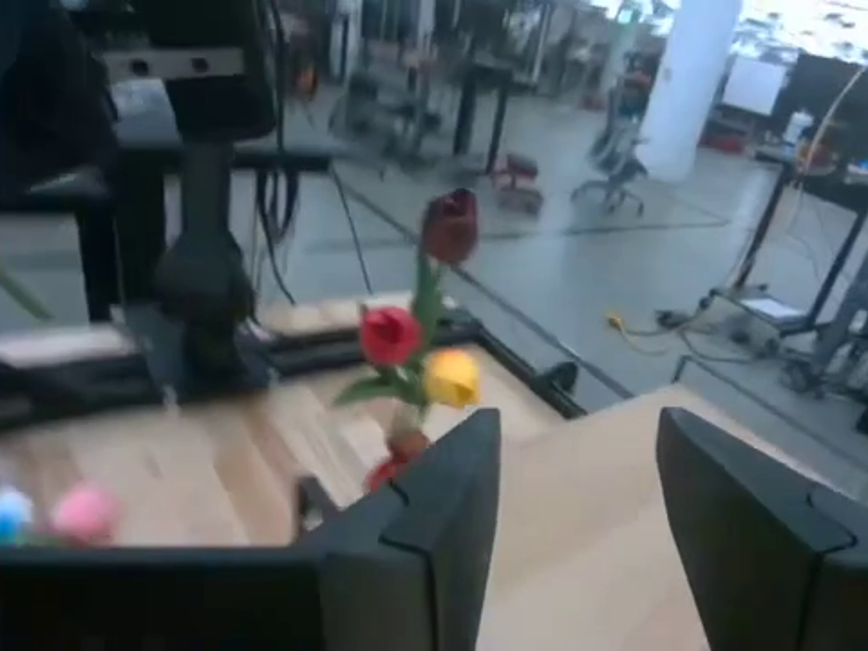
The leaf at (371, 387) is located 30 cm from the end effector's fingertips.
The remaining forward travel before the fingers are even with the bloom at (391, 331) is 20 cm.
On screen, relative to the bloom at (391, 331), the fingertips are lower.
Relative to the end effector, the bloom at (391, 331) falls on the left.
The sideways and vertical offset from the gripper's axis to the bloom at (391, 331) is 8 cm to the left and 6 cm down.
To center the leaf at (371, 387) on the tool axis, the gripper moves 11 cm to the left and 12 cm down.
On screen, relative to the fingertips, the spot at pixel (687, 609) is lower.
